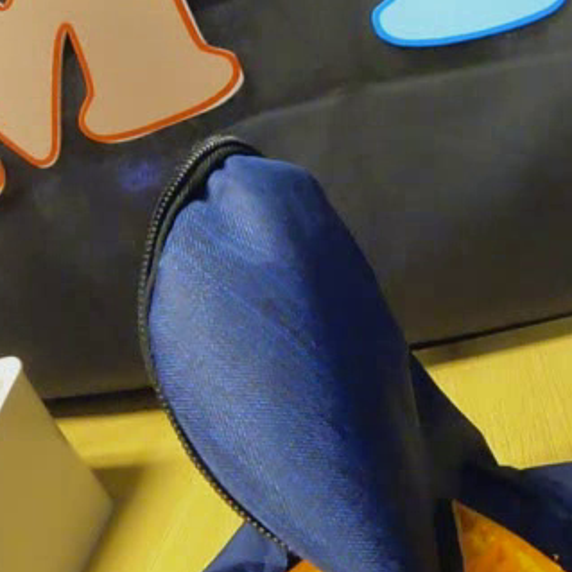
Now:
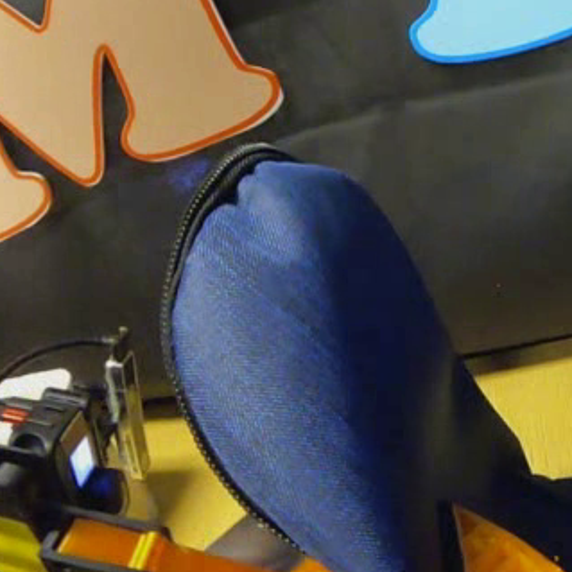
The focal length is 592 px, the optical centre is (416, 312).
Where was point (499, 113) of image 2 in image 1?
[457, 98]
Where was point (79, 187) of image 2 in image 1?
[34, 168]
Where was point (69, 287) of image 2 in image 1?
[21, 273]
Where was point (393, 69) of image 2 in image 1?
[354, 52]
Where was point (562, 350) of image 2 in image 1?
[517, 338]
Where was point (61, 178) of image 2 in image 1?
[16, 159]
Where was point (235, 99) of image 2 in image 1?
[196, 80]
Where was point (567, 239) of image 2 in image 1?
[522, 224]
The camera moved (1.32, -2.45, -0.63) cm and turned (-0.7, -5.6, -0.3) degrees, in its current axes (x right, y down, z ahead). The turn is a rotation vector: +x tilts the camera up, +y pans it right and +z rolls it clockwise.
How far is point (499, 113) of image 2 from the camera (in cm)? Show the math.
In image 1: (457, 98)
Lens distortion: too large to triangulate
Estimated depth ≈ 52.2 cm
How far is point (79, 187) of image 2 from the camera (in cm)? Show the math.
In image 1: (34, 168)
Lens distortion: too large to triangulate
Estimated depth ≈ 51.4 cm
